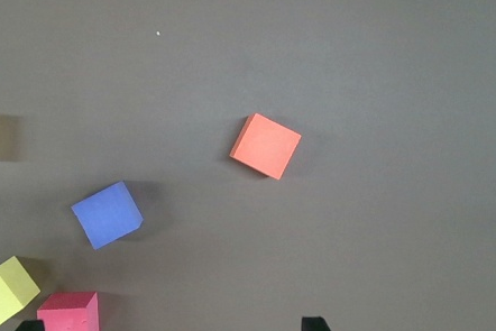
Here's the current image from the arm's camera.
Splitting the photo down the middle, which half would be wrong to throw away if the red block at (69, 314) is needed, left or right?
left

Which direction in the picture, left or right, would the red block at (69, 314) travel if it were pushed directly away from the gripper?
left

